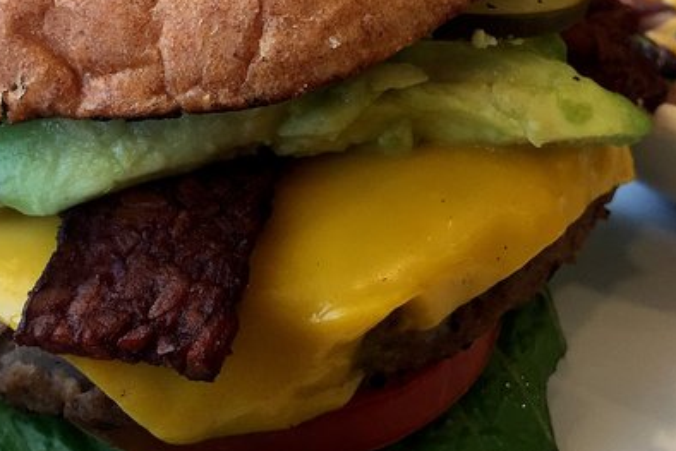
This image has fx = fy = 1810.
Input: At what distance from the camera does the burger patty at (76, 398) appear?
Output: Around 25.6cm.
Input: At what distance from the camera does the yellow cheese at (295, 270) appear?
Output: Around 24.8cm.
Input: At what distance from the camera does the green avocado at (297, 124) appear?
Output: Around 24.6cm.
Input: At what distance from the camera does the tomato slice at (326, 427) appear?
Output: Around 26.4cm.
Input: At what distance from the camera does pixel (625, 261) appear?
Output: Around 33.6cm.
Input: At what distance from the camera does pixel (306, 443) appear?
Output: Around 26.5cm.
